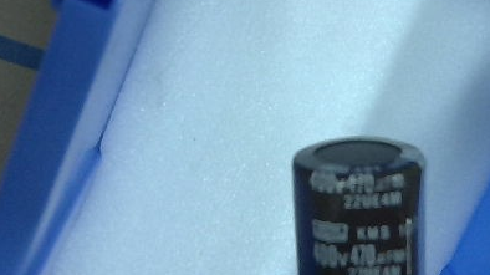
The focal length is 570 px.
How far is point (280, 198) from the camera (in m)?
0.285
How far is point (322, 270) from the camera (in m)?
0.134
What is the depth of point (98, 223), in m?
0.272
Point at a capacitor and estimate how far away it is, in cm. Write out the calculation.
Position in the image: (357, 184)
Edge pixels: (299, 266), (419, 266)
Size in the image = 419 - 299 = 120 px
True size ≈ 2.9 cm
Depth = focal length · true size / size in the image = 570 · 2.9 / 120 = 13.8 cm
